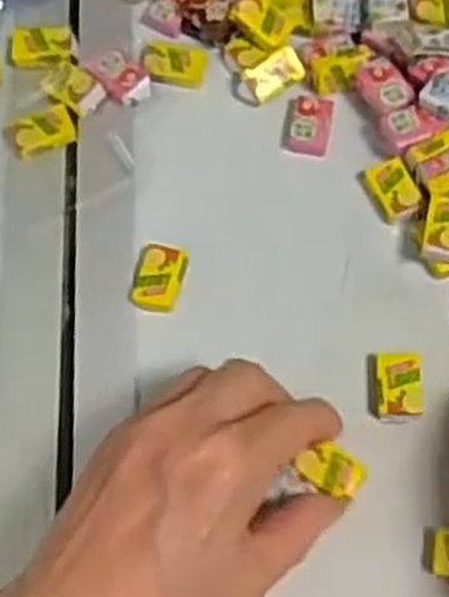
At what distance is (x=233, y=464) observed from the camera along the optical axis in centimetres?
30.4

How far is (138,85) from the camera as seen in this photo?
0.44m

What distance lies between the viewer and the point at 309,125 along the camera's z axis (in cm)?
42.3

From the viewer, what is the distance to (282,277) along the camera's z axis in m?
0.41

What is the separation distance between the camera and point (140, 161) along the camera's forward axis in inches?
16.84

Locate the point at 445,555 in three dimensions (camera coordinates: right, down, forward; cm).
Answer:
(8.0, 9.3, 35.0)

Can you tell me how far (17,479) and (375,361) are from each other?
0.480 feet

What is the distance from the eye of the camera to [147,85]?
43.8cm

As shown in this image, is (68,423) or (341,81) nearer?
(68,423)

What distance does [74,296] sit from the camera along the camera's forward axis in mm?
411

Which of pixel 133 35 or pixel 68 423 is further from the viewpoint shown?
pixel 133 35

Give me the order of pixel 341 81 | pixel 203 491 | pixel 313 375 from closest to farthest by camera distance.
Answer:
pixel 203 491, pixel 313 375, pixel 341 81

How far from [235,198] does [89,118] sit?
0.07 m

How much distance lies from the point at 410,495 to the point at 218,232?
135mm

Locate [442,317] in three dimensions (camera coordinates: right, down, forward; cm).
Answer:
(8.8, 0.8, 39.2)

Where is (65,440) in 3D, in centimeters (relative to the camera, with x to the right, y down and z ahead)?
(-6.2, 5.5, 38.7)

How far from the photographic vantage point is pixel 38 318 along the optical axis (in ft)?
1.34

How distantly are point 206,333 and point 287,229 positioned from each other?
0.06 metres

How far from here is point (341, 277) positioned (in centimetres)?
40.7

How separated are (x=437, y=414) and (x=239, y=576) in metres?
0.12

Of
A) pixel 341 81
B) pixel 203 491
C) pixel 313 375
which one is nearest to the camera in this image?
pixel 203 491

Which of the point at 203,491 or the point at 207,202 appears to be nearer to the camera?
the point at 203,491

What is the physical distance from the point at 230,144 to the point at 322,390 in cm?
11.9
